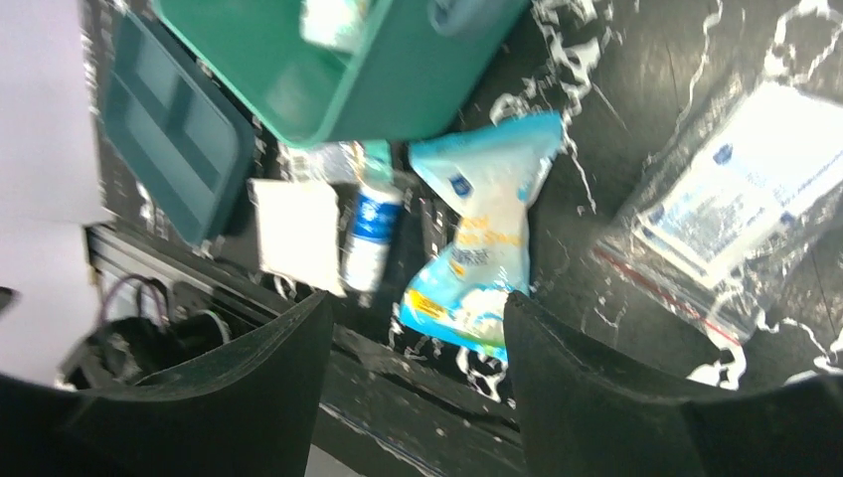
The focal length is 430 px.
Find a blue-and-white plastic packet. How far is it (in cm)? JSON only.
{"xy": [484, 168], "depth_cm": 25.0}
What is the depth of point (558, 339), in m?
0.097
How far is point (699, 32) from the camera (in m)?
0.214
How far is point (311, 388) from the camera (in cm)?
12.0
